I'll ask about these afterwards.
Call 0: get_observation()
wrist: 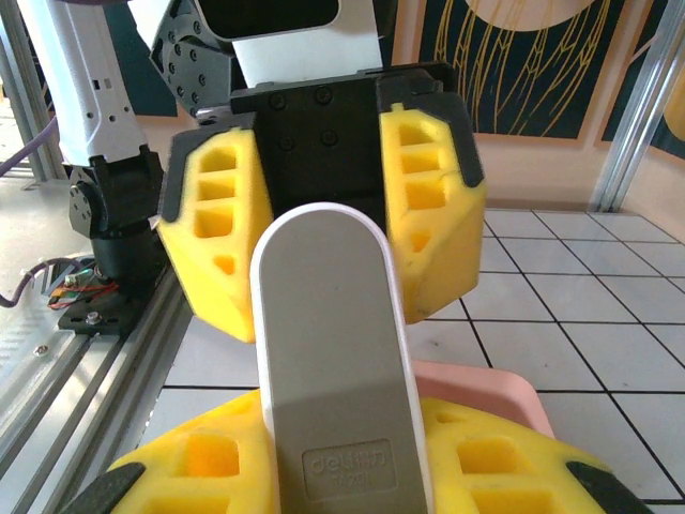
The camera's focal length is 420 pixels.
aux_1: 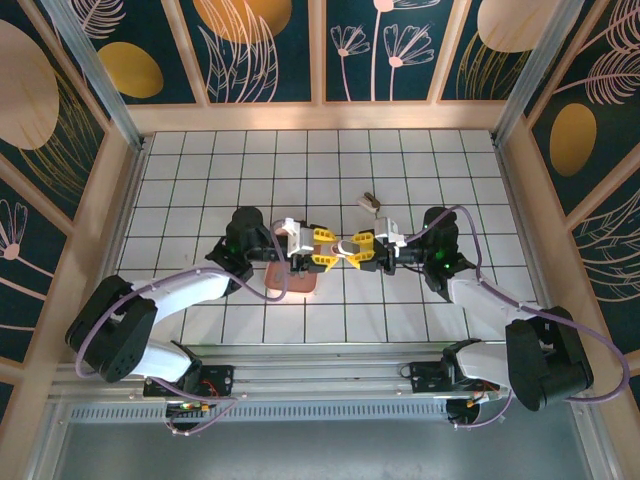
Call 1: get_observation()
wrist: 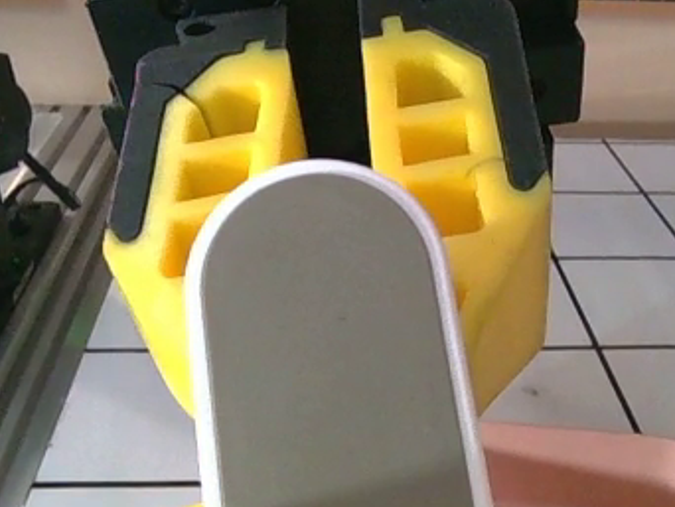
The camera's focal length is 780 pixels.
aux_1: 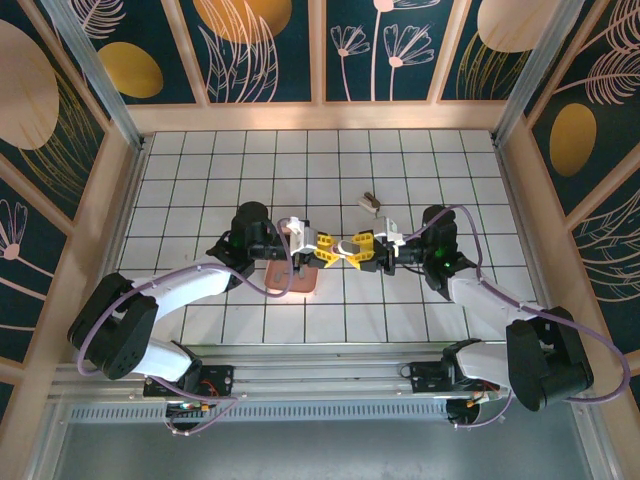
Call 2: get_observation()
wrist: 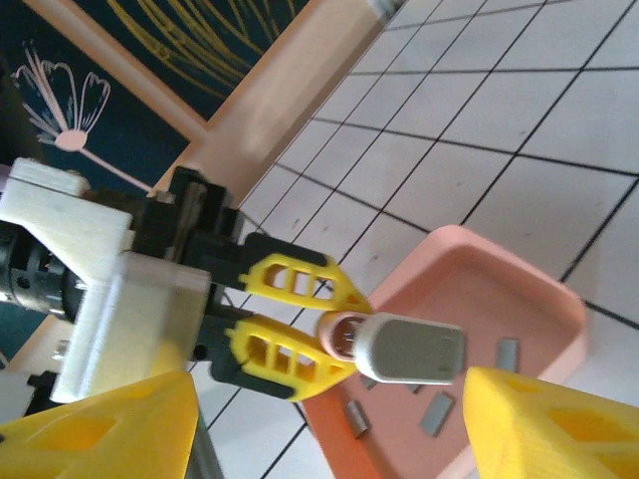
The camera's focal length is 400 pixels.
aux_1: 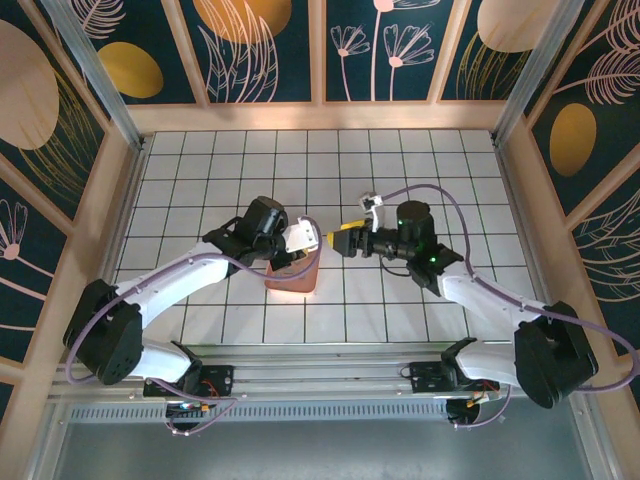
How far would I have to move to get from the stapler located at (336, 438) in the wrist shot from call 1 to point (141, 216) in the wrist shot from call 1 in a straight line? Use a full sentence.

The actual distance between the stapler located at (336, 438) in the wrist shot from call 1 and point (141, 216) in the wrist shot from call 1 is close to 57 millimetres.

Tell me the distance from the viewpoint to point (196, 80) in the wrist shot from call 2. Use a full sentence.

The camera depth at point (196, 80) in the wrist shot from call 2 is 655 millimetres.

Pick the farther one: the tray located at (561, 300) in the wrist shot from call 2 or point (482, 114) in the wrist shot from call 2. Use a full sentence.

In terms of distance to the camera, between the tray located at (561, 300) in the wrist shot from call 2 and point (482, 114) in the wrist shot from call 2 the larger belongs to point (482, 114) in the wrist shot from call 2.

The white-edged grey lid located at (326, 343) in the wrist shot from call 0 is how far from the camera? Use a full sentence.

The white-edged grey lid located at (326, 343) in the wrist shot from call 0 appears at a camera distance of 74 millimetres.

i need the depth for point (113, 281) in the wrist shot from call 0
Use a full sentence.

From the look of it, point (113, 281) in the wrist shot from call 0 is 459 millimetres from the camera.

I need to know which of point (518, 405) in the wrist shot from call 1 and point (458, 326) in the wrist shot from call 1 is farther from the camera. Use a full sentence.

Of point (518, 405) in the wrist shot from call 1 and point (458, 326) in the wrist shot from call 1, the more distant from the viewpoint is point (518, 405) in the wrist shot from call 1.

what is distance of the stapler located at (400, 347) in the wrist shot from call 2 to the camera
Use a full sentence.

The range from the camera to the stapler located at (400, 347) in the wrist shot from call 2 is 161 millimetres.

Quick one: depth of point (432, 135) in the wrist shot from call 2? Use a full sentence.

Point (432, 135) in the wrist shot from call 2 has a depth from the camera of 448 millimetres.

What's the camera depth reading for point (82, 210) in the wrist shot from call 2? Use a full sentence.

From the look of it, point (82, 210) in the wrist shot from call 2 is 100 millimetres from the camera.

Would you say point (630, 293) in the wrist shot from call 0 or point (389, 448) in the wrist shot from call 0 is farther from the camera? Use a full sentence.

When point (630, 293) in the wrist shot from call 0 and point (389, 448) in the wrist shot from call 0 are compared by camera distance, the farther is point (630, 293) in the wrist shot from call 0.

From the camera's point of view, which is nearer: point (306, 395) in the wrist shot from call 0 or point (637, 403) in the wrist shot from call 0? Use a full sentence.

For point (306, 395) in the wrist shot from call 0 versus point (637, 403) in the wrist shot from call 0, closer to the camera is point (306, 395) in the wrist shot from call 0.

